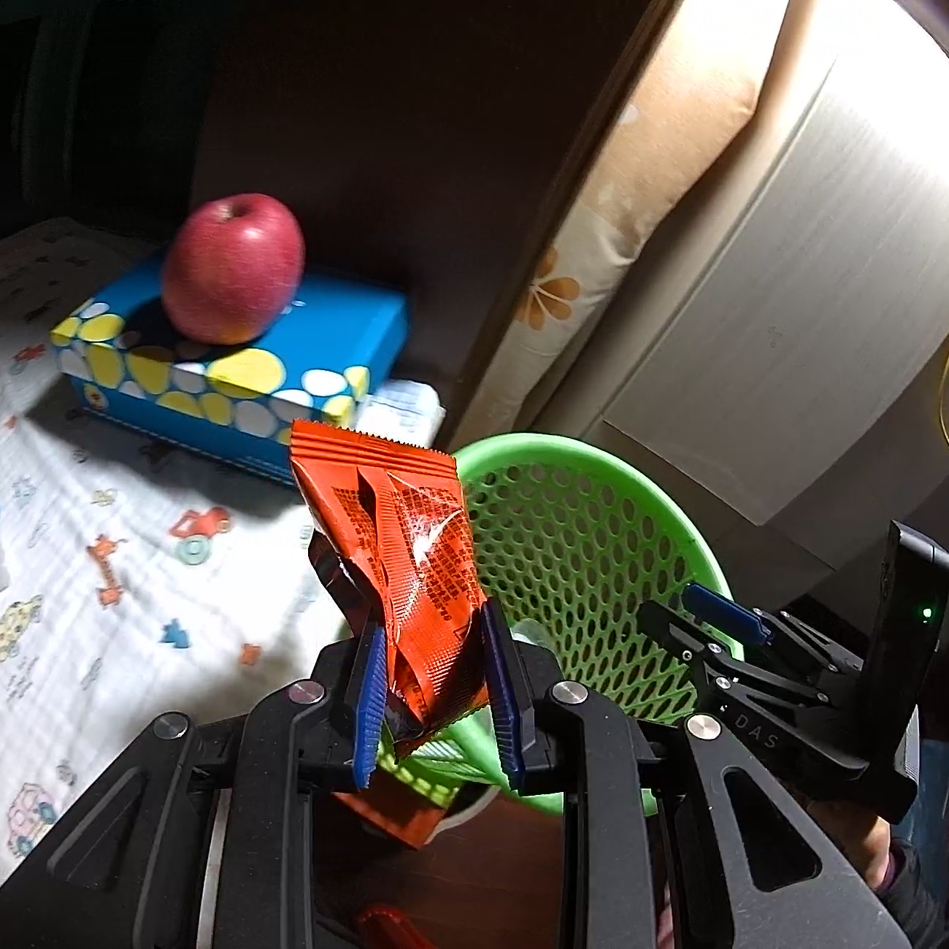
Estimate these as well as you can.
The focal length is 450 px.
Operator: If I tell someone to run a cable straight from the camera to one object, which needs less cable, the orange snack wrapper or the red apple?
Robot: the orange snack wrapper
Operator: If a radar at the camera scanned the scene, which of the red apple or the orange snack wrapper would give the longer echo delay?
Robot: the red apple
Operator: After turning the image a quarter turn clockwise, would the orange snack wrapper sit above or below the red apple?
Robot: below
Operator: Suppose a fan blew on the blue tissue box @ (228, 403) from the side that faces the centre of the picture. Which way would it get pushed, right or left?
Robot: left
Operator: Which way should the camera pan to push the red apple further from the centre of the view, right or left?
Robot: right
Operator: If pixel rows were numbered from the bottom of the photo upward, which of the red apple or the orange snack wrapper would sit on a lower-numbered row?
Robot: the orange snack wrapper
